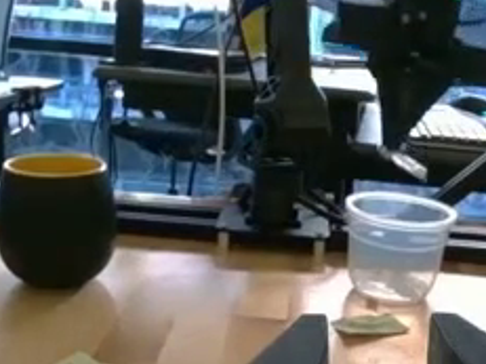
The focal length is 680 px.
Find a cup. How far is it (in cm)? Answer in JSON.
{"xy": [55, 196], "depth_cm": 57.0}
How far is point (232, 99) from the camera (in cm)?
106.7
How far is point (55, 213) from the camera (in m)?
0.57
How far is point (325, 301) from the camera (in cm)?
63.4
